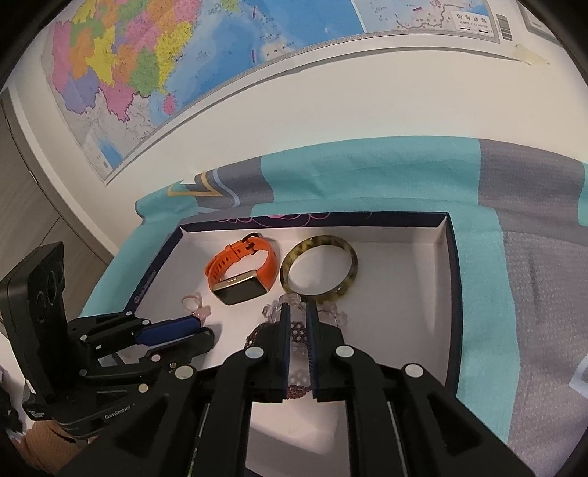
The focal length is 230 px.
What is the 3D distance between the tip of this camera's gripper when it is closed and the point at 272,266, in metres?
0.062

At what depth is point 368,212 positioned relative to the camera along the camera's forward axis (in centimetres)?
15.7

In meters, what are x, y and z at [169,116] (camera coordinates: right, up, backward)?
(-0.194, 0.213, -0.259)

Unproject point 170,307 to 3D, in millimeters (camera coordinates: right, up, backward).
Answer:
(-136, -59, -214)

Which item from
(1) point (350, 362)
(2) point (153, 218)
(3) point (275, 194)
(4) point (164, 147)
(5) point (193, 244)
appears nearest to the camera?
(1) point (350, 362)

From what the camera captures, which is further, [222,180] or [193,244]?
[222,180]

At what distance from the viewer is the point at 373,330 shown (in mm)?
131

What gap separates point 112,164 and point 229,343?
583 mm

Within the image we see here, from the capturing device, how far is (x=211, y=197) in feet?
1.153

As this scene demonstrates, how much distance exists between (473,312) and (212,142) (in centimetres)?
35.5

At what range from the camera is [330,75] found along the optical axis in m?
0.168

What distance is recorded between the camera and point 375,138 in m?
0.203

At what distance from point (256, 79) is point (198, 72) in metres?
0.085

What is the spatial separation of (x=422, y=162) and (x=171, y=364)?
0.900 ft

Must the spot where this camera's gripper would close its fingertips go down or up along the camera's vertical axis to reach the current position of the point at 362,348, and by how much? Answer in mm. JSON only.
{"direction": "down", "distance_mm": 22}

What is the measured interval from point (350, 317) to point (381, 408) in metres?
0.093

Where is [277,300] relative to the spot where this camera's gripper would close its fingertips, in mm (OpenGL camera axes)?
(-15, 1, -43)

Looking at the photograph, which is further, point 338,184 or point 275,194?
point 275,194

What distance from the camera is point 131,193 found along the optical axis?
49.2cm

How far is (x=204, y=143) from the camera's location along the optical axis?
28.8 cm

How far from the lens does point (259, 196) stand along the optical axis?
0.306 metres

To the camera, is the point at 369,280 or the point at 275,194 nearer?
the point at 369,280

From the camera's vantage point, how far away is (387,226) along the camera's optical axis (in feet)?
0.514

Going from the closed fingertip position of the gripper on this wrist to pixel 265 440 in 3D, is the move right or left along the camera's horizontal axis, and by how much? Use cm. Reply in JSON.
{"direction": "left", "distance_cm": 2.0}

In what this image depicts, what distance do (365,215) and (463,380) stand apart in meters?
0.132

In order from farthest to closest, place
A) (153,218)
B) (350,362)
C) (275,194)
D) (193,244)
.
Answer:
(153,218) → (275,194) → (193,244) → (350,362)

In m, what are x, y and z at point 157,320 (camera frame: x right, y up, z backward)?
(-0.152, -0.073, -0.208)
